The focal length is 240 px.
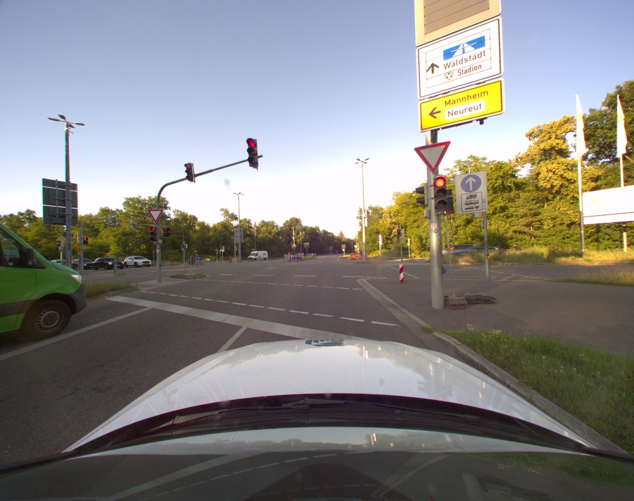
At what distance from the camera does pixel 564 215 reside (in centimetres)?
3189

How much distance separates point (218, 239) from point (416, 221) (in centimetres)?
5113

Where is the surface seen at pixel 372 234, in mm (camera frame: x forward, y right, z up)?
(62214, 13271, 3839)

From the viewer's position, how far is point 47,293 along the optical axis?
433 centimetres

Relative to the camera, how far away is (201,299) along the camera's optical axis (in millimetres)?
7808

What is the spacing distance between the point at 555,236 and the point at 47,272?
152 feet

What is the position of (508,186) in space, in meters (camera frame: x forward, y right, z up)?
(40.67, 32.12, 10.66)

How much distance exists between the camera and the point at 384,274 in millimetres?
13349

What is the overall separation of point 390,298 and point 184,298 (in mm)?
6770

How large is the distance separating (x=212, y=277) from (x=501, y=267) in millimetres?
18126

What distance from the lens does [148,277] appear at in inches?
673

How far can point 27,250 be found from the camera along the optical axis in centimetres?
409

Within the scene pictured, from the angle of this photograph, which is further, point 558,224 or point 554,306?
point 558,224

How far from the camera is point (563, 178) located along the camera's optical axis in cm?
3231

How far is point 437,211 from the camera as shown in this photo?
568 centimetres

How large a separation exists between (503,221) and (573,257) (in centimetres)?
2543

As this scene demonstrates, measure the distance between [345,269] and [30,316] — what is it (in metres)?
14.5

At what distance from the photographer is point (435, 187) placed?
561 centimetres

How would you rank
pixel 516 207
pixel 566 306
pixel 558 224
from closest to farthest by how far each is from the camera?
pixel 566 306 < pixel 558 224 < pixel 516 207

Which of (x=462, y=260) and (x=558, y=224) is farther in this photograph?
(x=558, y=224)

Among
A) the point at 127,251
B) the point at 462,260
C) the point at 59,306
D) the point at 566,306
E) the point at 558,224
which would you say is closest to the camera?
the point at 59,306

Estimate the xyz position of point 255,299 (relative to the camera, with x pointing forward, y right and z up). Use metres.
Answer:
(7.46, -2.06, -1.57)
